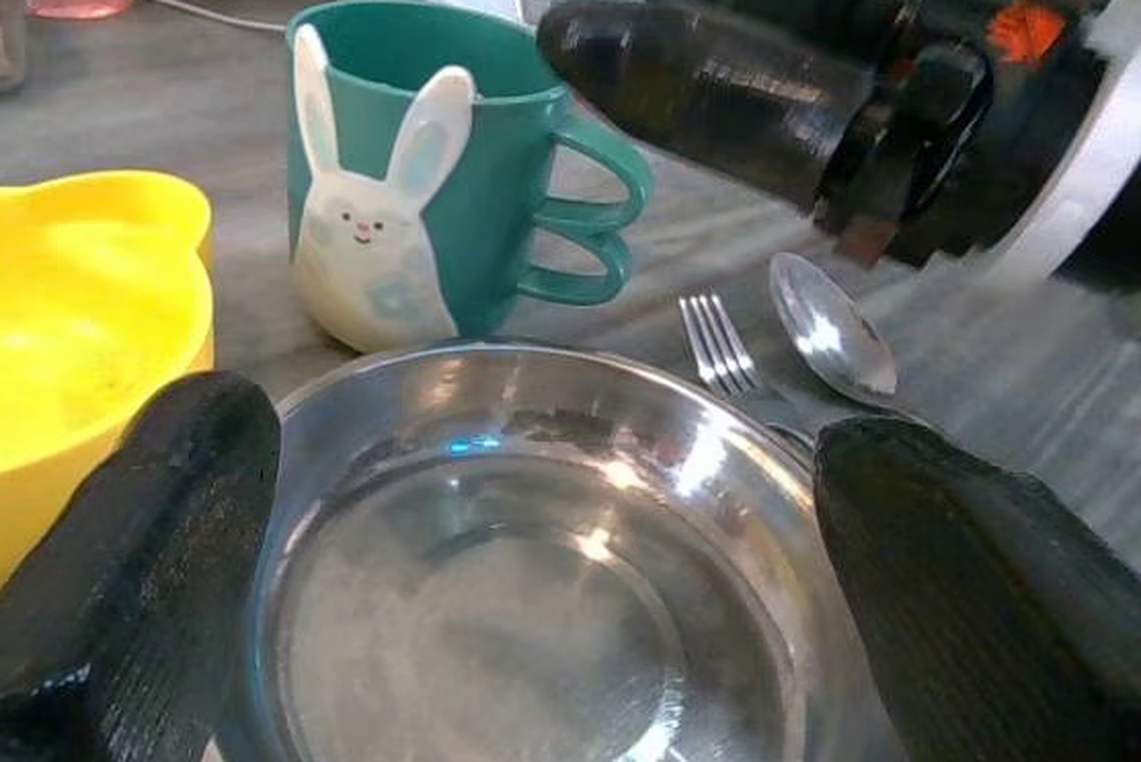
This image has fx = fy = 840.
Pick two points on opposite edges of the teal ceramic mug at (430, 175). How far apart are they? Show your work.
True span ≈ 10.0 cm
Edges: (288, 175), (651, 175)
Span in pixels = 651 − 288 = 363 px
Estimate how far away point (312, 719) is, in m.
0.161
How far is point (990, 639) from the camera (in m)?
0.068
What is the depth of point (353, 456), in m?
0.205
